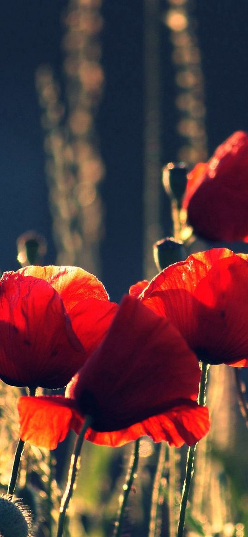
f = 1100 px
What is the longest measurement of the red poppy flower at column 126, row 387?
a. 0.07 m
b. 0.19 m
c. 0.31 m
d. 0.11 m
a.
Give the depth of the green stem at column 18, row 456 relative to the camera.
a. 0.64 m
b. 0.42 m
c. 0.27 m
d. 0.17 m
b.
